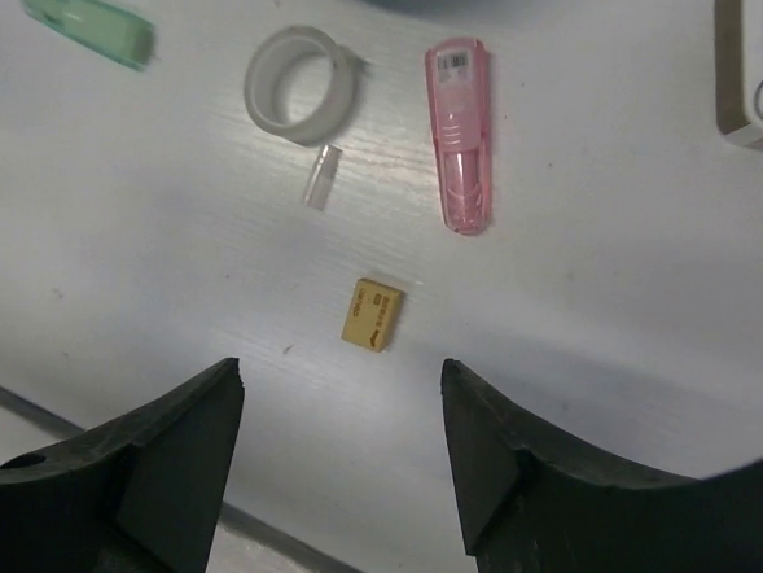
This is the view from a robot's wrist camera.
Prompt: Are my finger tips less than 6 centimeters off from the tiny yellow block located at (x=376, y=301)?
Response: No.

